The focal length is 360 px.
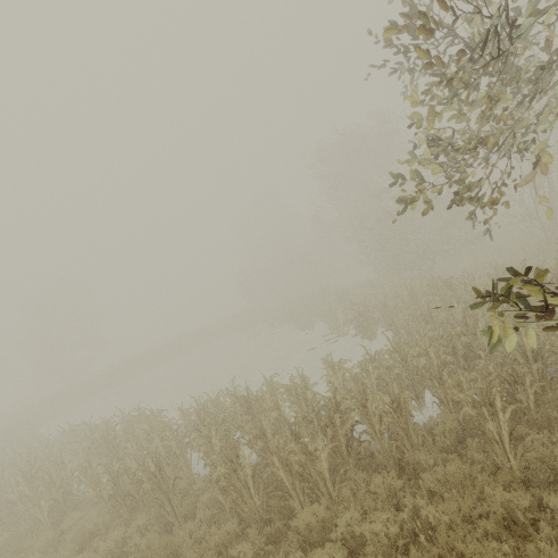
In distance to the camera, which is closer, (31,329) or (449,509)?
(449,509)

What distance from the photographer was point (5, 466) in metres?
13.6

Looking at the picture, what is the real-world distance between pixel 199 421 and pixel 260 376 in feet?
30.3

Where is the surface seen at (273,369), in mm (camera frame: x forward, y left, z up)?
(20426, 331, -5152)

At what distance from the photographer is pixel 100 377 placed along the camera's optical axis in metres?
34.0

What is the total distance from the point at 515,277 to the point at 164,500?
327 inches

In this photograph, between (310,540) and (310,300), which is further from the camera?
(310,300)

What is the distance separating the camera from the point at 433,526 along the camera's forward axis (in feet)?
17.7

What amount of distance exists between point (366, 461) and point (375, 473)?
25cm

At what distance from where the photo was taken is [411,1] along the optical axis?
584 centimetres

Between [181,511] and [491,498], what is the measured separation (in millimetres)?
6291

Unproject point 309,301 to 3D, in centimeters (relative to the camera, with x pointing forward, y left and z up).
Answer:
(2924, -245, -185)

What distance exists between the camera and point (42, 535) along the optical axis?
9.12 meters

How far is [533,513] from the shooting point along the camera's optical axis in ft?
17.0

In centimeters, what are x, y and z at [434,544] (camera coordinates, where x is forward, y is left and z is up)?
(532, -229, -393)

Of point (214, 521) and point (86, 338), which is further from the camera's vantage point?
point (86, 338)

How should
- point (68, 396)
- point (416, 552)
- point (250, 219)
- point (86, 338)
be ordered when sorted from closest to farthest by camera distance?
point (416, 552) < point (68, 396) < point (86, 338) < point (250, 219)

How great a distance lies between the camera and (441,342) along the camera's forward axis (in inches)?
371

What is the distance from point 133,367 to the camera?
3495cm

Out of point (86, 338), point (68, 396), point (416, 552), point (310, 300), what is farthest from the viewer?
point (86, 338)
